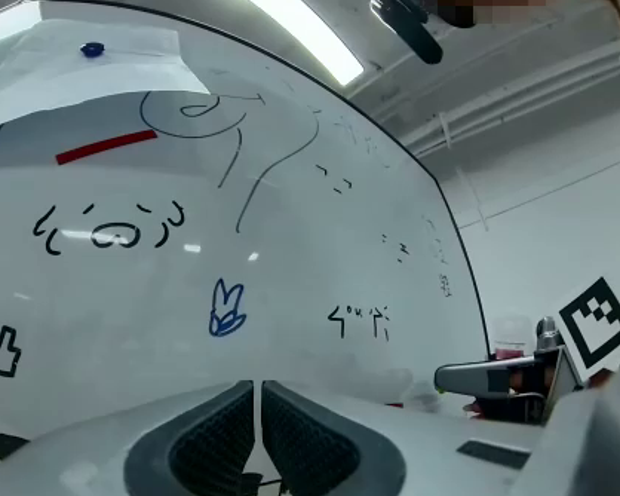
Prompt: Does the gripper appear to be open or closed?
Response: Nearly closed.

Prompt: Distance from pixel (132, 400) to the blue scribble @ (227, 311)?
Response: Roughly 7.5 centimetres in a straight line.

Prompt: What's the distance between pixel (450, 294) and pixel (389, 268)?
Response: About 21.9 centimetres.

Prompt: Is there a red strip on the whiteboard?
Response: Yes, there is a red strip on the whiteboard.

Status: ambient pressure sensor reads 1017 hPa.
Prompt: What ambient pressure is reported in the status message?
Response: 1017 hPa.

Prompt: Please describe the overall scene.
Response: The view shows a large whiteboard bearing several black marker drawings and other markings, with dark gripper fingers at the bottom edge. A bright ceiling light and white structural elements are visible above. On the right, there is a black-and-white patterned marker near some assorted equipment.

